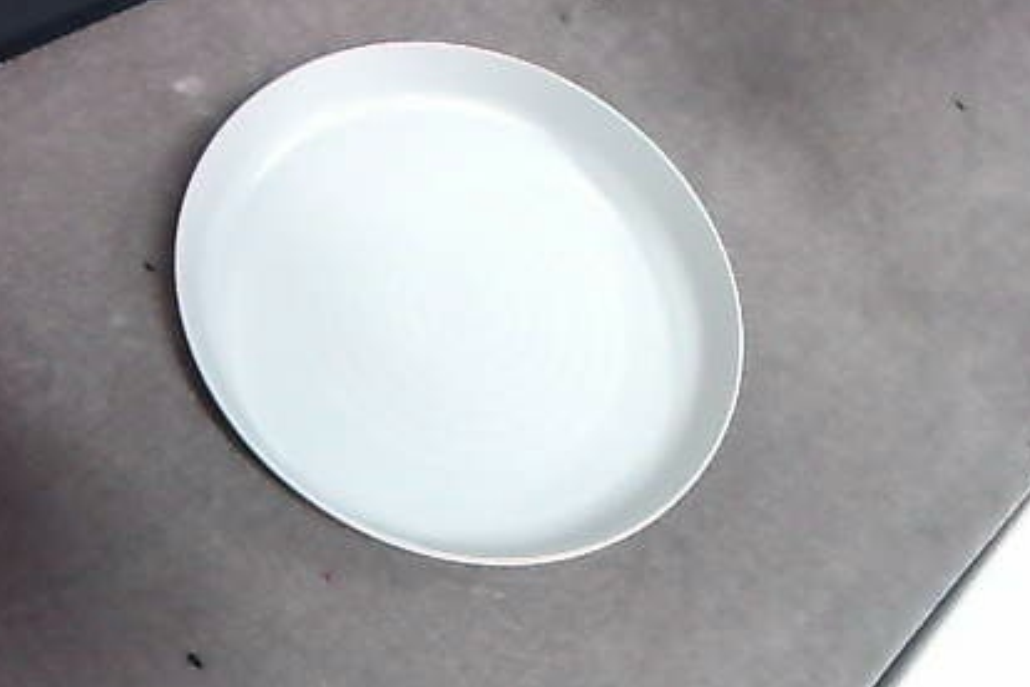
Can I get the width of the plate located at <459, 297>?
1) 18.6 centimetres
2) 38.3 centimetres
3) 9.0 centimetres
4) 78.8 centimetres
1) 18.6 centimetres
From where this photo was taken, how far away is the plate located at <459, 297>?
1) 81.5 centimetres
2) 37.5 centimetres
2) 37.5 centimetres
